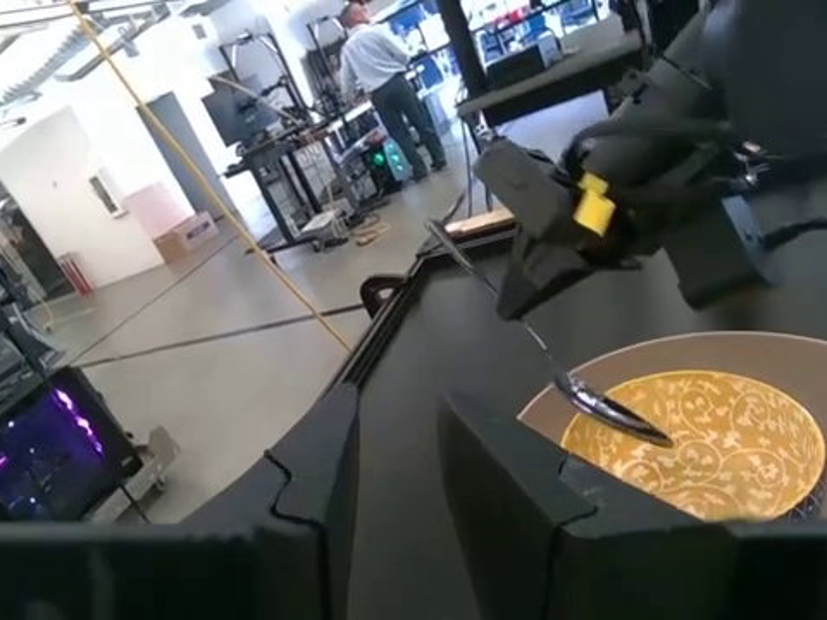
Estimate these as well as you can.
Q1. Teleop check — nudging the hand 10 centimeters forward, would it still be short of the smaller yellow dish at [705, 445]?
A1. yes

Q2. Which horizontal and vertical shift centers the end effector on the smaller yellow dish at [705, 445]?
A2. right by 19.1 centimeters, down by 12.2 centimeters

